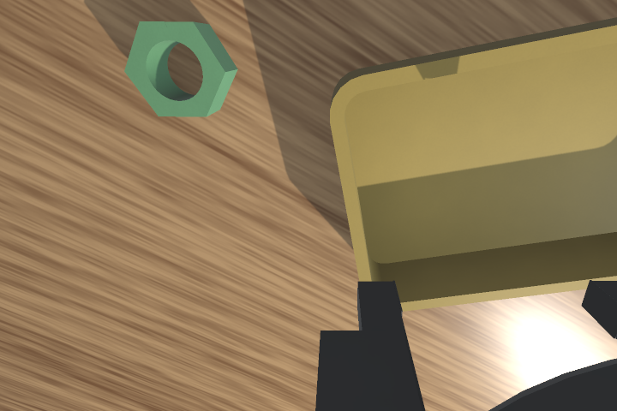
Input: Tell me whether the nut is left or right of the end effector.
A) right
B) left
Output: B)
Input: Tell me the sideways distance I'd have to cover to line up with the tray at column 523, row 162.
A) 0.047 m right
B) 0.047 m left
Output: A)
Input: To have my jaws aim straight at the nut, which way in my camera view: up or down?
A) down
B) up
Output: B)
